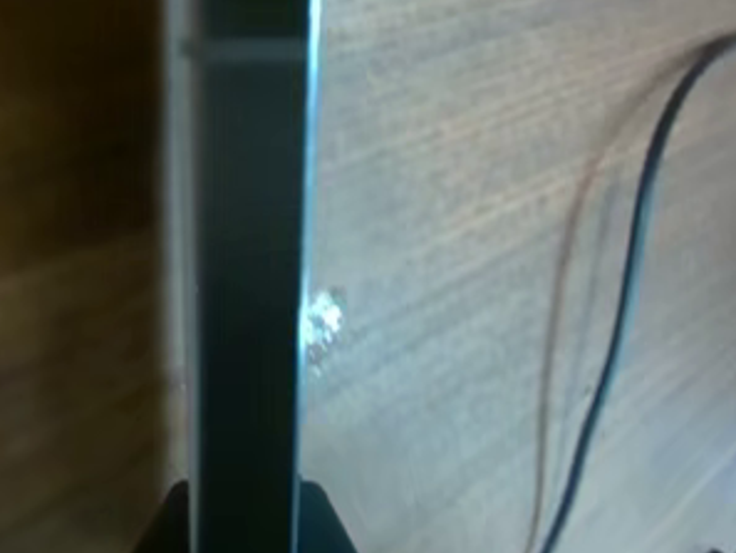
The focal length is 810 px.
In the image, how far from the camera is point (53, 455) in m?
0.12

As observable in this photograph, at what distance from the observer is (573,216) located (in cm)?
22.8

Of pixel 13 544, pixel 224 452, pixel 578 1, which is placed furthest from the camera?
pixel 578 1

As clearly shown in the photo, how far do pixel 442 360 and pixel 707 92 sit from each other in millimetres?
133

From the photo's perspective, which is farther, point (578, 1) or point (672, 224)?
point (672, 224)

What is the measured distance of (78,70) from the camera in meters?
0.10

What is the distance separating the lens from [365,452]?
0.630 ft

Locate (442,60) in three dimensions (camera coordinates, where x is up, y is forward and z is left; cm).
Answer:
(4.2, 15.9, -1.4)

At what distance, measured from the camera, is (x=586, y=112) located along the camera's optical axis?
0.693 feet

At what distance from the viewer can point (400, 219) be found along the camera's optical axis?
0.17 m

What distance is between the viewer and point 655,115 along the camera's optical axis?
244 millimetres

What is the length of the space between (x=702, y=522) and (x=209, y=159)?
0.52 metres

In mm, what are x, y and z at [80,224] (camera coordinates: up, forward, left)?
(7, 109, 41)

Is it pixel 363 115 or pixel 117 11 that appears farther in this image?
pixel 363 115

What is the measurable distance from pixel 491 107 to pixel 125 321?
9.6cm

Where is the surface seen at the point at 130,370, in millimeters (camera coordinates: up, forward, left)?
(-15, 126, 38)

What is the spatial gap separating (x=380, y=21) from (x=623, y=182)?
4.93 inches

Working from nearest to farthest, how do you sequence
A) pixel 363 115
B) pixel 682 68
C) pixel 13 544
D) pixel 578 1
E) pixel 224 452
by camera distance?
1. pixel 224 452
2. pixel 13 544
3. pixel 363 115
4. pixel 578 1
5. pixel 682 68

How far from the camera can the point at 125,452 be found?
132 millimetres

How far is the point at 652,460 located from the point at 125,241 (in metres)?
0.32

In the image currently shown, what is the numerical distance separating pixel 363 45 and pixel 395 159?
0.03 metres

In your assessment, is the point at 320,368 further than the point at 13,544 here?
Yes

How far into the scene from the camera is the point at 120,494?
0.443 feet
